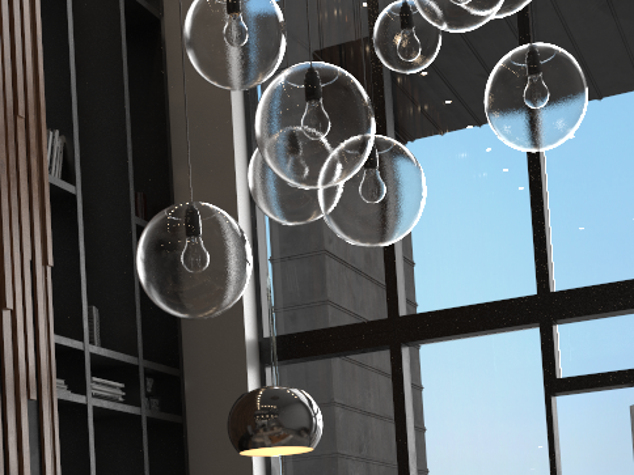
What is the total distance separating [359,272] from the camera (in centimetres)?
681

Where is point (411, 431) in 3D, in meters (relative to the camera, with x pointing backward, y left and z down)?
(-6.41, -0.54, 1.07)

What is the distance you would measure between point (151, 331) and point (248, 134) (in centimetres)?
132

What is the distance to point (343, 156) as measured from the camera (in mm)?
2307

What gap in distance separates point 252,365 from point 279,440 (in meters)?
3.07

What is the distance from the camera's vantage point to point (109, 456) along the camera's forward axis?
6.33 meters

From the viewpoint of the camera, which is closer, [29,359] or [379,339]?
[29,359]

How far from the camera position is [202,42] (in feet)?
9.09

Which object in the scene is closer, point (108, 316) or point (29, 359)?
point (29, 359)

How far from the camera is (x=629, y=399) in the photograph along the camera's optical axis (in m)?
23.1

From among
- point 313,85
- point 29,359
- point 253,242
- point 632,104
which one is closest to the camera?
point 313,85

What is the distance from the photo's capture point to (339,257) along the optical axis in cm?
689

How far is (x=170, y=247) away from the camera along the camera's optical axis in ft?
7.64

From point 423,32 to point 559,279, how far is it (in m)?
3.62

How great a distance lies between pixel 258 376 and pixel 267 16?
4201 mm

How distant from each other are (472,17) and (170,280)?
2.48 feet

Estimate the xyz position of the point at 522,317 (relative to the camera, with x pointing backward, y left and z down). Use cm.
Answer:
(-623, -110, 42)

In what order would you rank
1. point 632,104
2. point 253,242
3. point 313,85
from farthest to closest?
point 253,242
point 632,104
point 313,85

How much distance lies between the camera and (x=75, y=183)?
620cm

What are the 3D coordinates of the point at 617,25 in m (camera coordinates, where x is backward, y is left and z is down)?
(-6.55, -1.60, -1.09)

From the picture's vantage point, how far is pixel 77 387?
233 inches

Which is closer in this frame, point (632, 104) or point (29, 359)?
point (29, 359)

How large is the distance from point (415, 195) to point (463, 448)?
3.97 m
